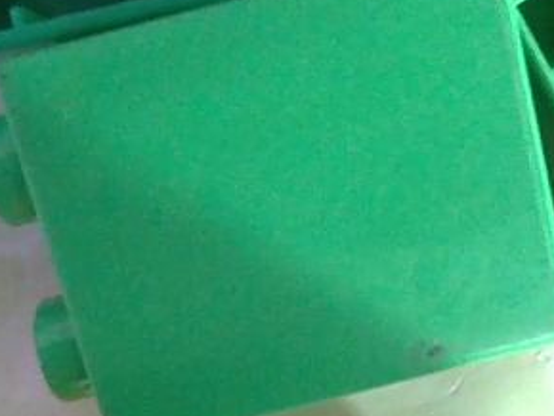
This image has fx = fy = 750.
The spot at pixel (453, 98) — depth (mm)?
56
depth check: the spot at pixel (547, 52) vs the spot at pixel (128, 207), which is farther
spot at pixel (547, 52)
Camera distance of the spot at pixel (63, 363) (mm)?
60
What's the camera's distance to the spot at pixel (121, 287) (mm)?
57
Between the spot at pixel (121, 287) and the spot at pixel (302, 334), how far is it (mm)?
14
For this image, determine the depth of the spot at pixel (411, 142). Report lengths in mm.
56
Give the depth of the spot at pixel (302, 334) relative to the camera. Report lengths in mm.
58
